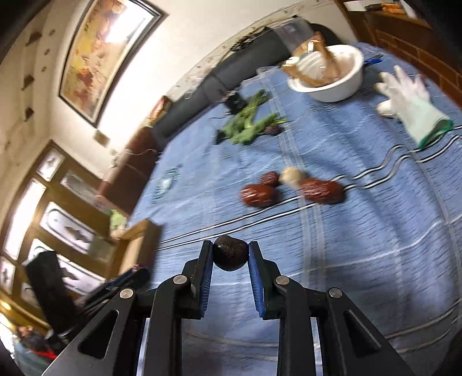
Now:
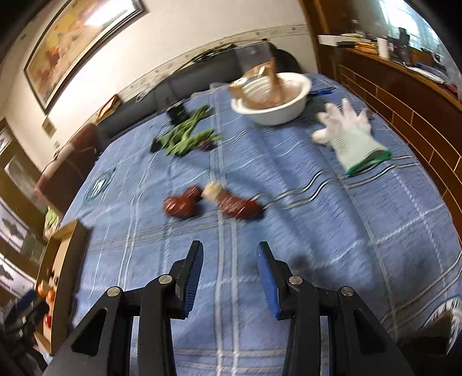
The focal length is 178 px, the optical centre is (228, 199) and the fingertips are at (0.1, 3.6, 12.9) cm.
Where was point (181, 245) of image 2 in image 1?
[263, 235]
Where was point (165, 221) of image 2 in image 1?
[243, 211]
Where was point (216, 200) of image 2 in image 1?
[295, 185]
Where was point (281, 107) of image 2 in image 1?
[341, 81]
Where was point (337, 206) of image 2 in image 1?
[416, 184]
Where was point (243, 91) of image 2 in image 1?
[298, 70]
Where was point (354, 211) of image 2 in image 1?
[430, 188]
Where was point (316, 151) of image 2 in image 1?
[385, 124]
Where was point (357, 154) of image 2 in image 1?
[424, 125]
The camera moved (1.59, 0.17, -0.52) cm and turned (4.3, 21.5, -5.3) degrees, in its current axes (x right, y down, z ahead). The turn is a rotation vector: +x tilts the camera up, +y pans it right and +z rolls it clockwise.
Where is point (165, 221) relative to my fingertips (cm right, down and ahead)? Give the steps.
Match in image 1: (243, 211)
Lens distortion: small
Corrected for the turn = (243, 211) rotated by (-4.3, -21.5, 5.3) degrees = (173, 224)
Disparity in x = 173 - 165 = 8 px, too small to triangulate
Estimated depth ≈ 23.3 cm
Right of the camera ≈ -8.7 cm
Down from the camera ≈ 3.0 cm
Offset = (right, down, depth) - fingertips = (-8.7, 3.0, 23.3) - (0.1, 3.6, 12.9) = (-8.8, -0.6, 10.4) cm
Between the fingers? no
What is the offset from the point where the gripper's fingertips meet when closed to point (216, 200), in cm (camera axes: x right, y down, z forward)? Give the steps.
Match in image 1: (295, 185)
Lens distortion: too large to triangulate
Estimated depth ≈ 20.6 cm
Right of the camera = (x - centre x) * depth / focal length = (216 - 228) * 20.6 / 178 = -1.4 cm
Down from the camera = (y - centre y) * depth / focal length = (200 - 199) * 20.6 / 178 = 0.1 cm
Offset = (right, down, depth) - fingertips = (-1.4, 0.1, 20.6) - (0.1, 3.6, 12.9) = (-1.5, -3.5, 7.7) cm
Between the fingers? no
